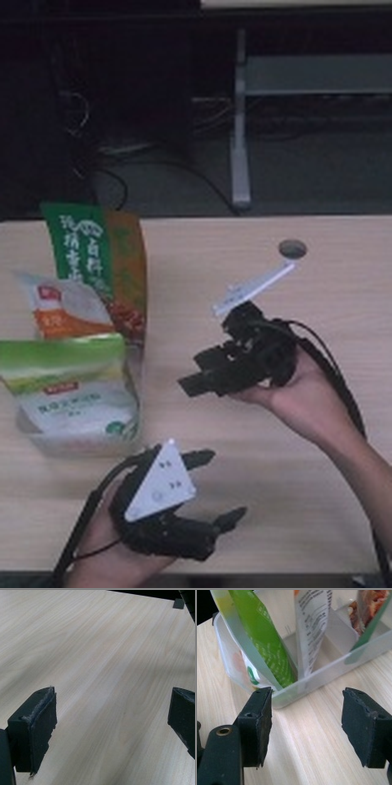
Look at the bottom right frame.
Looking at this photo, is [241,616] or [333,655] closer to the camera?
[241,616]

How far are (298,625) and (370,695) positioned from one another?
13.0cm

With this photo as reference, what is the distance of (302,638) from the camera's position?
176 mm

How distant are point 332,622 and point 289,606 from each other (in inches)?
3.09

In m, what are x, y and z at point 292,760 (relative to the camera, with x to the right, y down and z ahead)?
(-0.002, 0.088, 0.212)

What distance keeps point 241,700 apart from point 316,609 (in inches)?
6.76

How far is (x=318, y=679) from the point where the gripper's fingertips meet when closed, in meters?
0.113

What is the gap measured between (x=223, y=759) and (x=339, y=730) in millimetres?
180

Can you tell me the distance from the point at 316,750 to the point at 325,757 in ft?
0.041

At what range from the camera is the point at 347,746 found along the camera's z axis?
8.01 inches

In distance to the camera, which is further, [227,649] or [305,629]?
[227,649]

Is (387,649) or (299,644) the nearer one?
(299,644)

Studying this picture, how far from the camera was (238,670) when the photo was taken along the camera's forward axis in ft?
0.708

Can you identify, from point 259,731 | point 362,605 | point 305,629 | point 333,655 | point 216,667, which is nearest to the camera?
point 259,731

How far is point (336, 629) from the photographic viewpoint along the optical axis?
11.59 inches

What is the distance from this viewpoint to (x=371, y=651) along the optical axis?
0.732 ft

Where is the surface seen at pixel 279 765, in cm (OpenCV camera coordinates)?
(-1.8, 9.5, 21.3)

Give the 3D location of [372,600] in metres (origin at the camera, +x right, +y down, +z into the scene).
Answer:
(0.083, -0.094, 0.190)

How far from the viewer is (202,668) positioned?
0.338m

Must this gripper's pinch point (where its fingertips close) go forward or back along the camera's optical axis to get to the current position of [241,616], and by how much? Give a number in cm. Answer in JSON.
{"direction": "forward", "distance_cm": 4.2}

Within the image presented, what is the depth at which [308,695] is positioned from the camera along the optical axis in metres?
0.250

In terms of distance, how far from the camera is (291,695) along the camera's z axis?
0.225 metres

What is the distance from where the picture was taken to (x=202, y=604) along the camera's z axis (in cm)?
80.3

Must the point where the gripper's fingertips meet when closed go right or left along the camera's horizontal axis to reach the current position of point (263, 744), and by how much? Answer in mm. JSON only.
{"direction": "left", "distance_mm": 20}

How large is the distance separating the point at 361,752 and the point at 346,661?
149mm

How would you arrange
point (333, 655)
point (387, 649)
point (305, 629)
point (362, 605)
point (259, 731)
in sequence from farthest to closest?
point (333, 655)
point (387, 649)
point (362, 605)
point (305, 629)
point (259, 731)

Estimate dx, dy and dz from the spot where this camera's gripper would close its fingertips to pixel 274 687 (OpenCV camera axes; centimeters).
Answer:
(-2.9, -0.7, 9.2)
